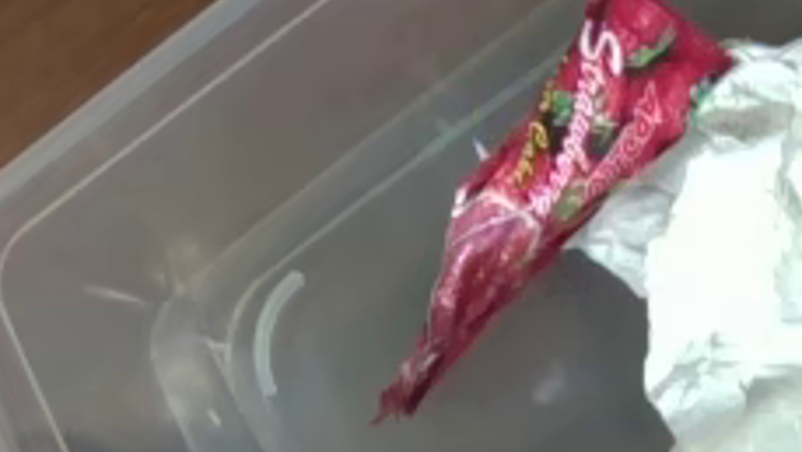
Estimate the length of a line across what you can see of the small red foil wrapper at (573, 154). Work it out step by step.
True size ≈ 13.4 cm
Opposite edges: (392, 414), (673, 12)
Size in the image = sqrt((673 - 392)^2 + (414 - 12)^2) = 490 px
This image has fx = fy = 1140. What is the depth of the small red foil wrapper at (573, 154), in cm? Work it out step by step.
Distance = focal length * true size / size in the image = 1140 * 13.4 / 490 = 31.2 cm
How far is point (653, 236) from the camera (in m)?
0.298
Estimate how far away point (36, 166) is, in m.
0.258
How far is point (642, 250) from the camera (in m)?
0.302
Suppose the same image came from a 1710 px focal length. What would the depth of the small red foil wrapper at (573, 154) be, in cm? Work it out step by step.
Distance = focal length * true size / size in the image = 1710 * 13.4 / 490 = 46.8 cm
